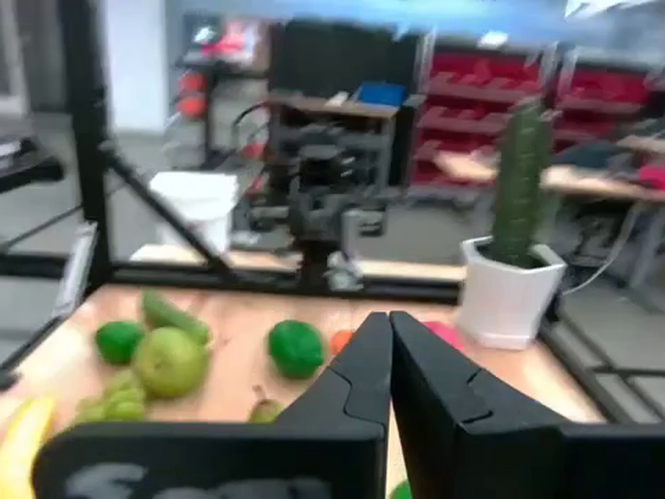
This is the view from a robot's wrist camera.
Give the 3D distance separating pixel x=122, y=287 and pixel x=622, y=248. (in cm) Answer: That's roughly 347.3 centimeters.
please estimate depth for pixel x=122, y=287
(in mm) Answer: I'd say 751 millimeters.
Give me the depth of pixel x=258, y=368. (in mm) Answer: It's roughly 576 millimeters from the lens.
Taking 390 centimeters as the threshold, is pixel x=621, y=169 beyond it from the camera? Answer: No.
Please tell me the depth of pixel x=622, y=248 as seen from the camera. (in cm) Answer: Roughly 319.7 centimeters.
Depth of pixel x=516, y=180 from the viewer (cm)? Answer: 61.3 centimeters or so.
